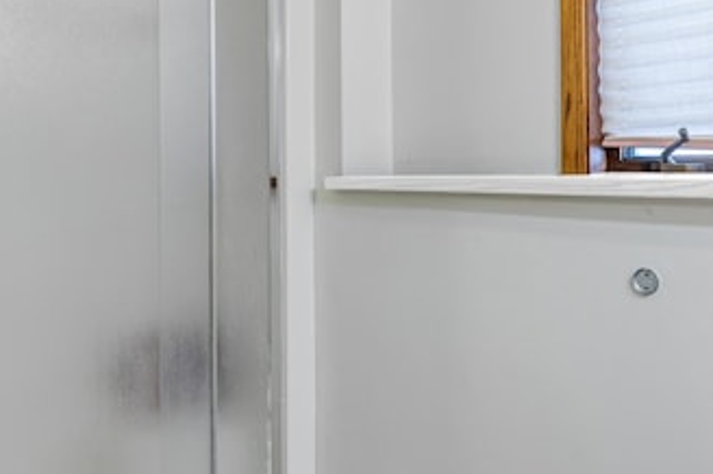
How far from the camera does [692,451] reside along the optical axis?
3.40 ft

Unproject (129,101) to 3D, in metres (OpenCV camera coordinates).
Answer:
(-0.47, -0.29, 1.41)

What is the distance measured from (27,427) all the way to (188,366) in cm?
34

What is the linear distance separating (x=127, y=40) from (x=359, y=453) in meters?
1.09

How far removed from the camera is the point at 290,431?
1724 millimetres

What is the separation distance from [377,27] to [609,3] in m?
0.62

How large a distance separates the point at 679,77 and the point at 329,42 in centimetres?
86

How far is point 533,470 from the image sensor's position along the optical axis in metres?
1.27

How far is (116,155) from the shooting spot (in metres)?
1.41

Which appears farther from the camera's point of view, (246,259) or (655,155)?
(246,259)

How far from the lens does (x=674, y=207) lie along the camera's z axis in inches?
39.8

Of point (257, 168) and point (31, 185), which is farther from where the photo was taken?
point (257, 168)

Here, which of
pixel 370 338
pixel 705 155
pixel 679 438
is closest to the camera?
pixel 679 438

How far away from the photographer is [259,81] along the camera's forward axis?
64.0 inches

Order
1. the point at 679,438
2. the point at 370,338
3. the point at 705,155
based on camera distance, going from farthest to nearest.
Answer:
the point at 370,338, the point at 705,155, the point at 679,438

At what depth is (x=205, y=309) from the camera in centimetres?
159

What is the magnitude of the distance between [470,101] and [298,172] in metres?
0.48

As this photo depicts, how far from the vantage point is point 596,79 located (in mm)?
1402

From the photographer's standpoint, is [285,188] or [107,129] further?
[285,188]

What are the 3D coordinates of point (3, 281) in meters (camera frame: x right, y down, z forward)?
(-0.64, 0.07, 1.28)

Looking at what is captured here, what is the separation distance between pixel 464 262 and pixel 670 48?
627 millimetres

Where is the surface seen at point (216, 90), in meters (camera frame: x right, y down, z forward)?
(-0.32, -0.35, 1.55)

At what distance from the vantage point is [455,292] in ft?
4.54
